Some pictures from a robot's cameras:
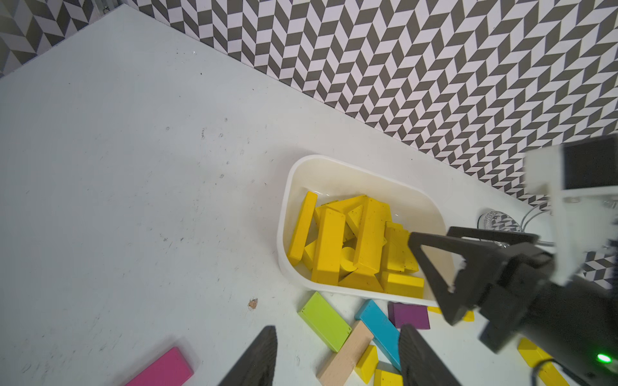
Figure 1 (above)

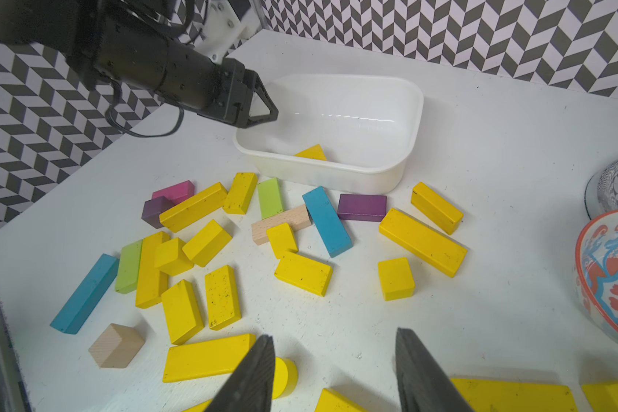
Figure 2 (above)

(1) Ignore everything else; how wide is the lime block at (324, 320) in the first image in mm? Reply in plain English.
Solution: That'd be about 33 millimetres.
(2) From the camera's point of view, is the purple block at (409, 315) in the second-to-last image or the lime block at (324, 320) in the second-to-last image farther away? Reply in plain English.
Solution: Probably the purple block.
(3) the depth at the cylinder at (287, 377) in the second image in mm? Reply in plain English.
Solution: The camera is 216 millimetres from the cylinder at (287, 377) in the second image.
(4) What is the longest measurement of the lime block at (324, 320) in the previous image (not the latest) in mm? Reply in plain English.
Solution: I'd put the lime block at (324, 320) in the previous image (not the latest) at 62 millimetres.
